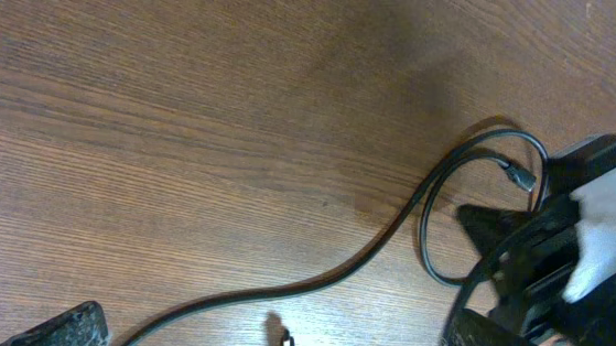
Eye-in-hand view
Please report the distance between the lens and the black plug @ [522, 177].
approx. 12.9 inches
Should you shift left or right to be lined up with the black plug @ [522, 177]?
right
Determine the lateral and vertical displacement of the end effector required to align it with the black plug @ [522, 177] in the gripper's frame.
8.6 inches to the right; 2.1 inches down
